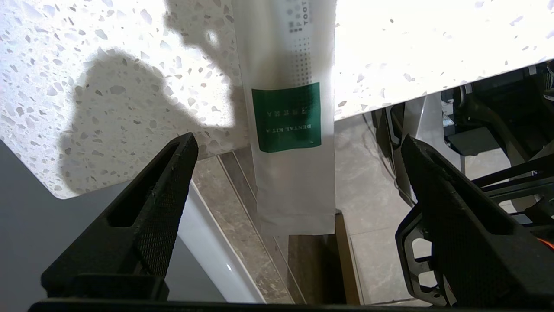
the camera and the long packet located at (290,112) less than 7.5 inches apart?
Yes.

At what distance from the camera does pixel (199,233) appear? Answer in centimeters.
I'd say 49.9 centimeters.

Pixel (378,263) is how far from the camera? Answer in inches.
Roughly 58.2 inches from the viewpoint.

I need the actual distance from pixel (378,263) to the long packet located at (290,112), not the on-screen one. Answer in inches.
Roughly 61.7 inches.

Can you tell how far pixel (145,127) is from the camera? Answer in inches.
I'd estimate 5.4 inches.

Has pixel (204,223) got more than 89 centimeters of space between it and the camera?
No.

